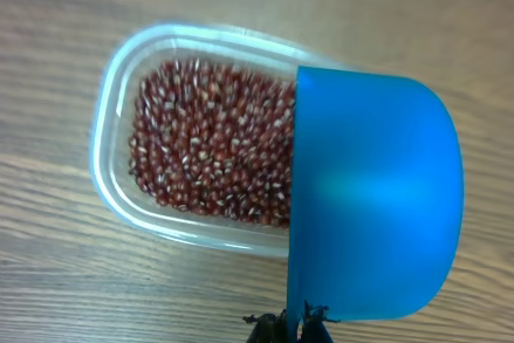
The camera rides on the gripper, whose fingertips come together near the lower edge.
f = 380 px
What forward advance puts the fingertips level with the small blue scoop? 0.6 inches
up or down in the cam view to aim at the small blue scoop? up
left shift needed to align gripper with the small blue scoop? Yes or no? no
